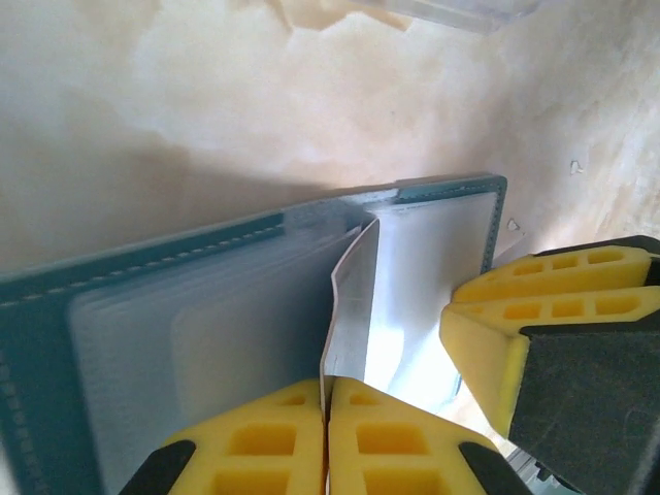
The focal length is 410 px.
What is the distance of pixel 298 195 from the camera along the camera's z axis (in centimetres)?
10.1

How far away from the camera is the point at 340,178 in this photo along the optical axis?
10.7 centimetres

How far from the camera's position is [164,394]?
0.304 ft

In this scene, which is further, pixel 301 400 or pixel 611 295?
pixel 611 295

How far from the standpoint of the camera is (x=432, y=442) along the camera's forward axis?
6.4cm

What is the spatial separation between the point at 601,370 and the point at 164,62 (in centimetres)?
11.9

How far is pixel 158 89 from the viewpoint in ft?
0.241

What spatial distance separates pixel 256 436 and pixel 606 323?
0.088 m

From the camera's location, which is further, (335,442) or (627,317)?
(627,317)

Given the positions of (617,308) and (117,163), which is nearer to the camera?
(117,163)

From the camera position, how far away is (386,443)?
7.2 centimetres

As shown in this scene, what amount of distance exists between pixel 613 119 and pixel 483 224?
0.112m

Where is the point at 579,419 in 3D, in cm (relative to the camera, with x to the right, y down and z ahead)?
(6.7, 4.4, 10.5)

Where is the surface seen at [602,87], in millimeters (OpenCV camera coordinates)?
(127, -74, 181)

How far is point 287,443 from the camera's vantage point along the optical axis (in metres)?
0.071

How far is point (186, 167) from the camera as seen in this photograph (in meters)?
0.081

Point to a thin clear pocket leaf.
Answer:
[351, 309]

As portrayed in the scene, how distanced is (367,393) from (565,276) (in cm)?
9.0
